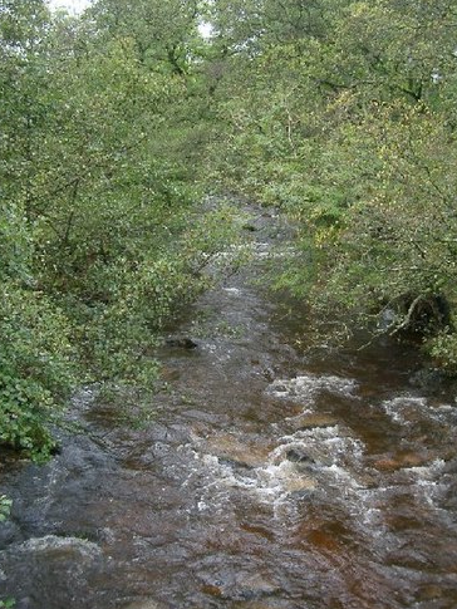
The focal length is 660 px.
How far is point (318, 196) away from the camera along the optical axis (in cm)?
1881

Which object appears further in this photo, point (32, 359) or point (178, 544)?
point (178, 544)

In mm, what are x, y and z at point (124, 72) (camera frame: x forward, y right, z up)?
(19397, -3045, 6835)

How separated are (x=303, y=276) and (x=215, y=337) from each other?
11.3 feet

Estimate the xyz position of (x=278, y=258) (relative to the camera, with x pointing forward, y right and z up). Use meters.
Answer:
(21.36, 1.61, 1.51)

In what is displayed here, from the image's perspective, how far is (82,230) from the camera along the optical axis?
14.5 meters

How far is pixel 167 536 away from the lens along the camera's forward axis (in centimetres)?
1131

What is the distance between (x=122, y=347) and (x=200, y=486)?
3324mm

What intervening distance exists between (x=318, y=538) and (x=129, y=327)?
486 centimetres

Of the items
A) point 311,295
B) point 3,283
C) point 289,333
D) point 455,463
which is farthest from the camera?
point 289,333

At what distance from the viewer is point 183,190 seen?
19003mm

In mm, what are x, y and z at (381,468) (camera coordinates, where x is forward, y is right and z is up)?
(13429, 3119, -3361)

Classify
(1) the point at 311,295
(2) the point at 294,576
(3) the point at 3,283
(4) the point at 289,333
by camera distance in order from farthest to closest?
(4) the point at 289,333
(1) the point at 311,295
(2) the point at 294,576
(3) the point at 3,283

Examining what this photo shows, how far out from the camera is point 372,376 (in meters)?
18.7

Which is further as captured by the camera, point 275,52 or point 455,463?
point 275,52

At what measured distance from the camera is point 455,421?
51.2ft

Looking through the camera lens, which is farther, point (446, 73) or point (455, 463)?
point (446, 73)

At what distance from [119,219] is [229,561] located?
754cm

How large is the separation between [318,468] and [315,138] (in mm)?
11903

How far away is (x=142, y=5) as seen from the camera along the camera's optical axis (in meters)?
35.6

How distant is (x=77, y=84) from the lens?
17.6 m

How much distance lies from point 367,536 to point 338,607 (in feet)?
6.03

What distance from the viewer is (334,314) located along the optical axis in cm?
2256
